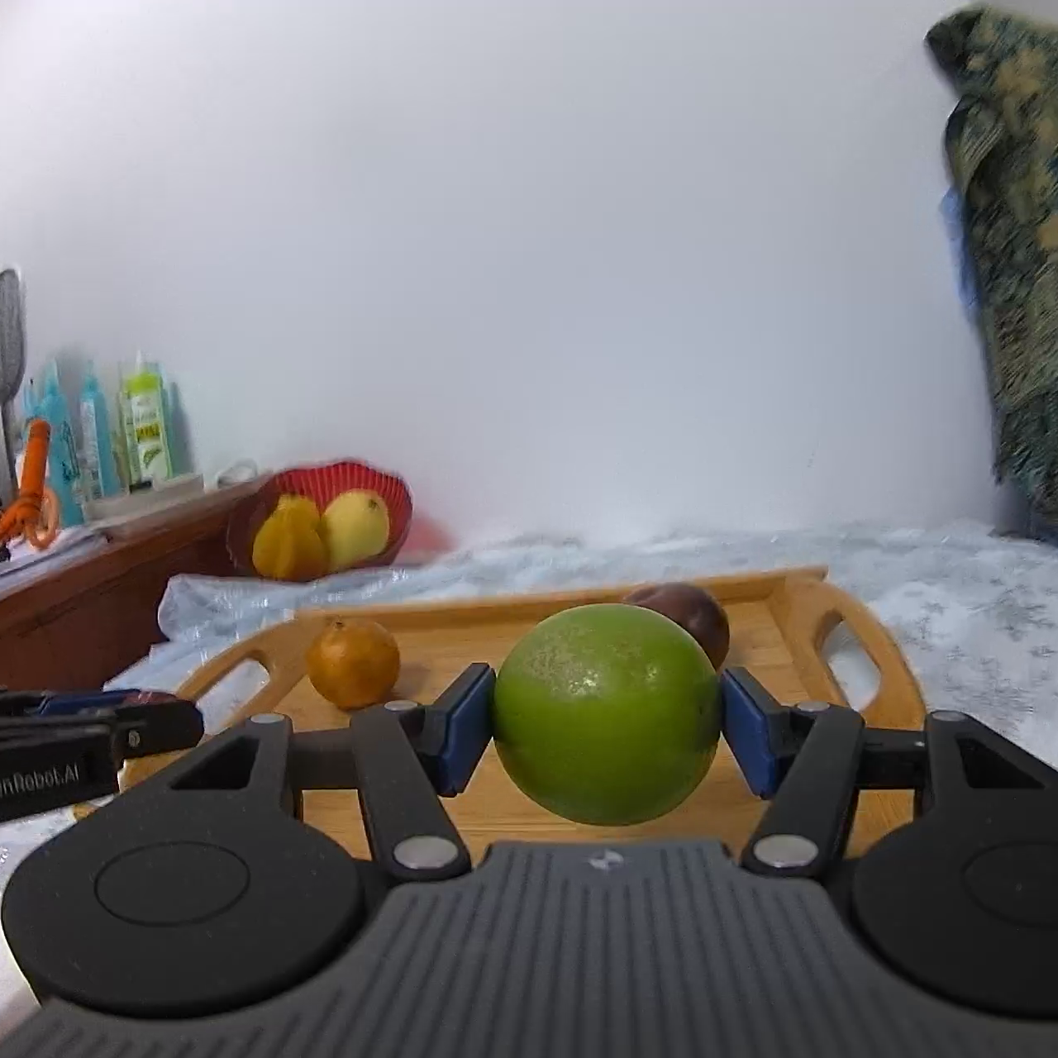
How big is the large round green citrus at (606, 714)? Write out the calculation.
Real size ≈ 4.8 cm
Endpoints: (493, 714), (720, 714)
Size in the image = 720 − 493 = 227 px
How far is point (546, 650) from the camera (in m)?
0.126
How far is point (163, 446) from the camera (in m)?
0.656
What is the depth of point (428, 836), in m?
0.061
